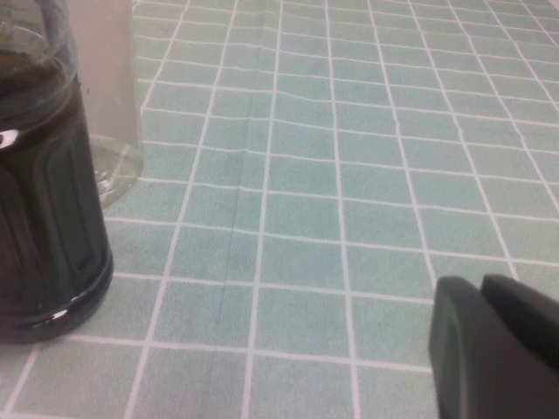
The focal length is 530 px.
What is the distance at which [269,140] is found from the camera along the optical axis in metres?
0.385

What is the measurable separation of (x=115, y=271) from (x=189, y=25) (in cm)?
31.4

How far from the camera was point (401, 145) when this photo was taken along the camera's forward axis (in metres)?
0.396

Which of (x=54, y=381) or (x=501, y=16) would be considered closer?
(x=54, y=381)

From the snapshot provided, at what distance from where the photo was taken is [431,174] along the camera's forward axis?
37.3cm

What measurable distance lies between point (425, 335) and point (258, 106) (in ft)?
0.745

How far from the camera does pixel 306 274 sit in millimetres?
294

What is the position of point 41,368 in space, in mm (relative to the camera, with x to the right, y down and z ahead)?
(-106, 66, 240)

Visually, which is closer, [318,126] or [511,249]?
[511,249]

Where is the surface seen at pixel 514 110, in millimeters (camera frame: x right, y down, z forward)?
(198, -93, 449)

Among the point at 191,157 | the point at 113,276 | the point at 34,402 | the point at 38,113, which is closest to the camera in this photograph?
the point at 38,113

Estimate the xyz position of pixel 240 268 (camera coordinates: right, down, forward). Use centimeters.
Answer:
(-2.1, 2.6, 29.3)

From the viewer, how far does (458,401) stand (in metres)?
0.063

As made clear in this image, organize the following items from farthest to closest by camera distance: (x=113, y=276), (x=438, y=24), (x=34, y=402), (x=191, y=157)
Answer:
(x=438, y=24) → (x=191, y=157) → (x=113, y=276) → (x=34, y=402)

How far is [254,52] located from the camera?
1.586 ft

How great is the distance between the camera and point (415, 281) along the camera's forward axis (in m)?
0.298

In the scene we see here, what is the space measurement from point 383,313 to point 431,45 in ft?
1.148

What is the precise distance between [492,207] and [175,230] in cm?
20.6

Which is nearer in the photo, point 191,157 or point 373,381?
point 373,381

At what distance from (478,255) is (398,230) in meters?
0.048

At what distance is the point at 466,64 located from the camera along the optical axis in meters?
0.506

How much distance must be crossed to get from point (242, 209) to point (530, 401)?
27.4 cm

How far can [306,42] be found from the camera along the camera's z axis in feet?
1.675
